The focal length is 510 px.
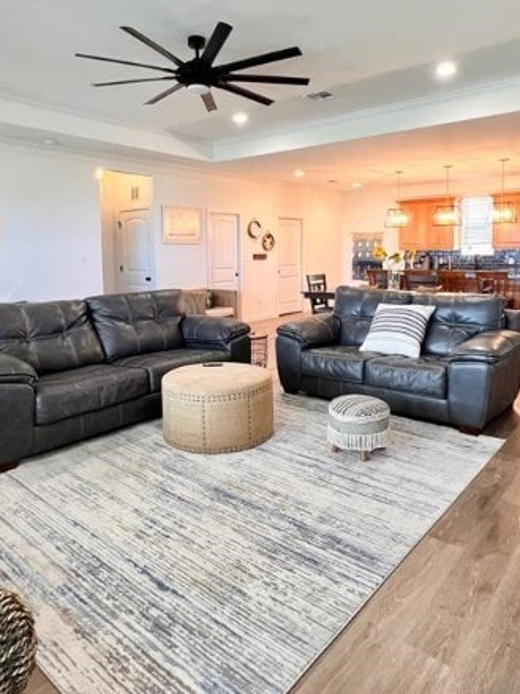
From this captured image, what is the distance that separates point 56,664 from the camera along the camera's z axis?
1.80 m

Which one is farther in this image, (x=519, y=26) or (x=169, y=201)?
(x=169, y=201)

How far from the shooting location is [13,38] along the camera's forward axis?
3644 millimetres

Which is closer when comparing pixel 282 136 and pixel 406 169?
pixel 282 136

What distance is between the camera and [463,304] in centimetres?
420

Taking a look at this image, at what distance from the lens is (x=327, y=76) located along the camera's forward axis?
438cm

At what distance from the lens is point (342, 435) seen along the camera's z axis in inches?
125

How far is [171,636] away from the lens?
1.89 m

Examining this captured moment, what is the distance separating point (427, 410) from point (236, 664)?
2459mm

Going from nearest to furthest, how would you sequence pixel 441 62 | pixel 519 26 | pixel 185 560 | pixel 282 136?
pixel 185 560 → pixel 519 26 → pixel 441 62 → pixel 282 136

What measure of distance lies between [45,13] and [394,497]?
12.4 ft

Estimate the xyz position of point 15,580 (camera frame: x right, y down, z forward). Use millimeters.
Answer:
(-973, 915, 2186)

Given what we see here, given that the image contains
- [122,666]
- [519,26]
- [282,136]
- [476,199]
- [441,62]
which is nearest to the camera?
[122,666]

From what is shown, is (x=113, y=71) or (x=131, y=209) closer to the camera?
(x=113, y=71)

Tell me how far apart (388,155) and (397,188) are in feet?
11.7

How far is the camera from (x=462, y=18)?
3.21 m

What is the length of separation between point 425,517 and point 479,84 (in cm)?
415

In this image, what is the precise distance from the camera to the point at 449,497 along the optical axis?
9.02 feet

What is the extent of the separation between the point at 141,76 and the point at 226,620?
14.2 ft

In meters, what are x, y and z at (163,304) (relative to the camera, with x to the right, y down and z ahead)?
(-0.89, -0.43, 4.76)

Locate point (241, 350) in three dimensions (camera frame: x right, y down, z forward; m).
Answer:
(-0.16, 0.00, 4.63)

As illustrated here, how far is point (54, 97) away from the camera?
5.01 m

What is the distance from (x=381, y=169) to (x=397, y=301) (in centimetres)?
445
